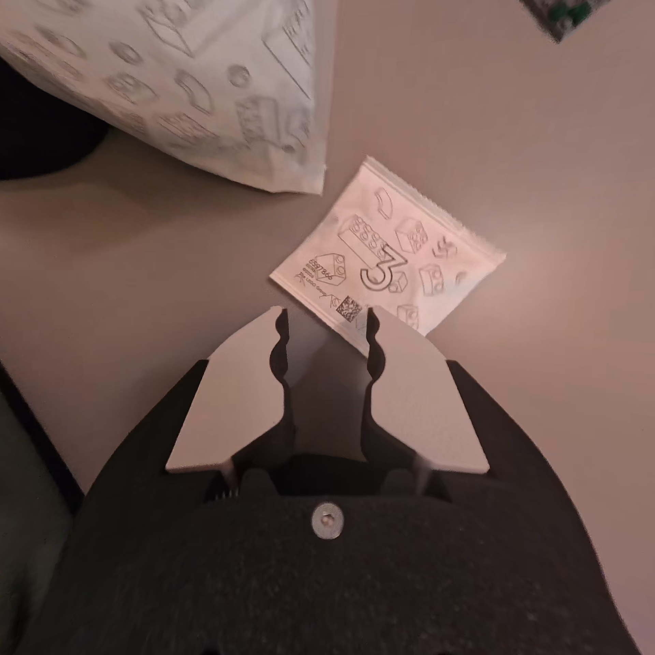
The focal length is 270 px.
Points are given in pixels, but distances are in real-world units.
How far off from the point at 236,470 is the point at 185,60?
128 mm

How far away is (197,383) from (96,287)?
13.4cm

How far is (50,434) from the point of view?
0.538 ft

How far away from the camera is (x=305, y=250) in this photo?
16.0cm

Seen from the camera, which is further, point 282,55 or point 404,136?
point 404,136

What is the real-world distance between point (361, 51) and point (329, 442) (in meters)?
0.23

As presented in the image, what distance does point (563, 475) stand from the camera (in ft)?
0.51

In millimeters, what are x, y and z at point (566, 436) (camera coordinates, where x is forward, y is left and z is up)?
(154, -134, -61)

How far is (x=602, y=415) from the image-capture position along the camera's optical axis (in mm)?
153

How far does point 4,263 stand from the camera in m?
0.17

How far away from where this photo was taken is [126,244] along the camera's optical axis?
0.537 feet

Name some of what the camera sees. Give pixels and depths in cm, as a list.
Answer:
- small flat packet [386,269]: 15.8 cm

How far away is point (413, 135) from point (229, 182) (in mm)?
110

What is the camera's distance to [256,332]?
4.19 inches

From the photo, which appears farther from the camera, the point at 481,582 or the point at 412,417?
the point at 412,417

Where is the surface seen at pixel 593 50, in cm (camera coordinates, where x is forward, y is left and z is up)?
(15.4, -14.9, 15.5)

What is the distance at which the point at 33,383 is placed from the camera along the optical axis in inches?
6.48

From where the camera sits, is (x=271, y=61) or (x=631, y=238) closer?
(x=271, y=61)
